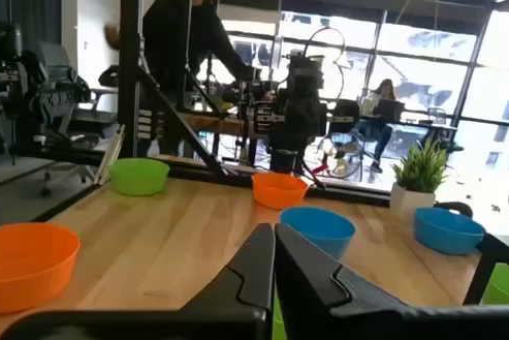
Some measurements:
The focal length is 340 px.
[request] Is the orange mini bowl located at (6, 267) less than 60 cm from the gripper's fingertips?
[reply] Yes
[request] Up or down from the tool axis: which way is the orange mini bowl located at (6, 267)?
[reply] Down
